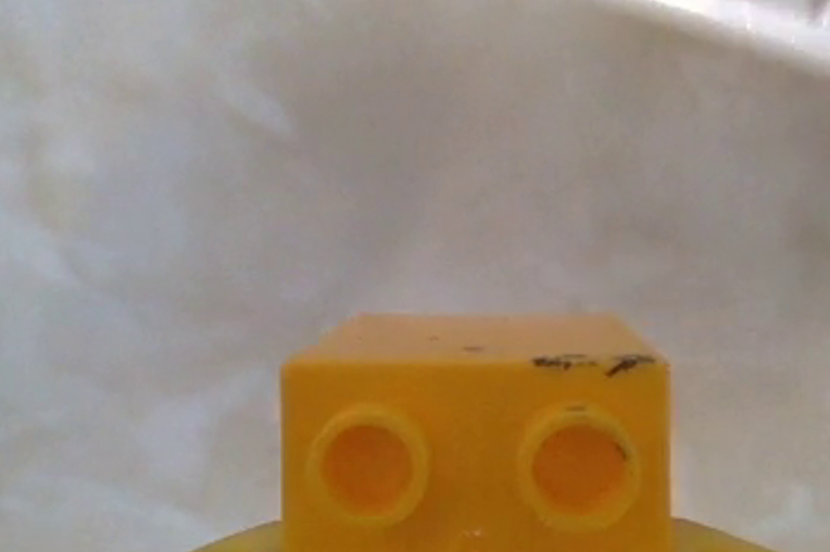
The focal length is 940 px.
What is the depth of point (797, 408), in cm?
16.0
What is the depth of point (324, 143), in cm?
17.9
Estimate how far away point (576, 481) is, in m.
0.07
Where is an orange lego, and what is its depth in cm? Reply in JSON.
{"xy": [481, 538], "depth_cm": 7.2}
